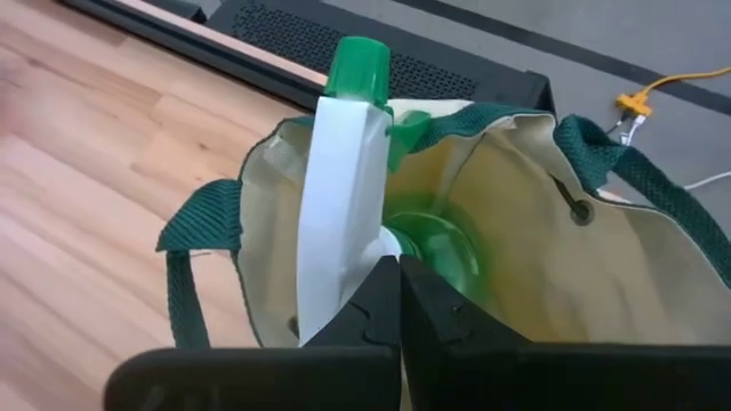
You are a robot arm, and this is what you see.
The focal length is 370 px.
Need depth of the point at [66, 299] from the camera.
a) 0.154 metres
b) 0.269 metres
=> b) 0.269 metres
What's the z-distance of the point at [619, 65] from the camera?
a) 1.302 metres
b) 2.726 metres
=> a) 1.302 metres
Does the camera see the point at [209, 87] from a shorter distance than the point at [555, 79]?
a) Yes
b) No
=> a) Yes
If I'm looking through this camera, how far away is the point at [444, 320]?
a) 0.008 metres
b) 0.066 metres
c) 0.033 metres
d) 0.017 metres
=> b) 0.066 metres
